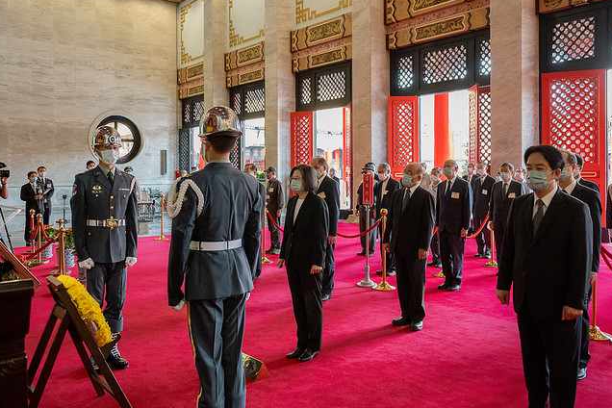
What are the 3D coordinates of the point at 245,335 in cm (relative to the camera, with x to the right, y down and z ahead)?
(-56, 122, 484)

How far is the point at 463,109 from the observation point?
1805 centimetres

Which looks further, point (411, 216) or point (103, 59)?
point (103, 59)

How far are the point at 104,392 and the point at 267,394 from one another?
1.11m

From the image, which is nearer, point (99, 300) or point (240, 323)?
point (240, 323)

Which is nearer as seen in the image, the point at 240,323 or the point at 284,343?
the point at 240,323

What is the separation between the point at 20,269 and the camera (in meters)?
2.87

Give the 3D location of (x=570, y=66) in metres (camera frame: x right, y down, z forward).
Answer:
(4.55, -2.36, 8.82)

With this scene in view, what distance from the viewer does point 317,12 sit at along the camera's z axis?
1352 cm

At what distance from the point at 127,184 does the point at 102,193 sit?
0.22m

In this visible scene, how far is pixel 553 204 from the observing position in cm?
267

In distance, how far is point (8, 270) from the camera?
3.15m

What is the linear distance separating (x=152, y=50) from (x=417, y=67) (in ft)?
35.4

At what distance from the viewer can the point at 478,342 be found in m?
4.48

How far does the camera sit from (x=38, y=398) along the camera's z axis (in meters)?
2.90

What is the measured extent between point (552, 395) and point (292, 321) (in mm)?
3005

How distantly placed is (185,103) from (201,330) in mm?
17237

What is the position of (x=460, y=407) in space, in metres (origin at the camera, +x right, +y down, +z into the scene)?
(0.98, 1.29, 3.22)

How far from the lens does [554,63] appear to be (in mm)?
9028

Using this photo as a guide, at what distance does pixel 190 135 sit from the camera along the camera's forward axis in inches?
741

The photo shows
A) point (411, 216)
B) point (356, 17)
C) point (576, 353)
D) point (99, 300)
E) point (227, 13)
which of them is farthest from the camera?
point (227, 13)

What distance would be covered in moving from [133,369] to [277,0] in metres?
12.1

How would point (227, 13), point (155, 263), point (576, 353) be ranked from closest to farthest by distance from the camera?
point (576, 353), point (155, 263), point (227, 13)
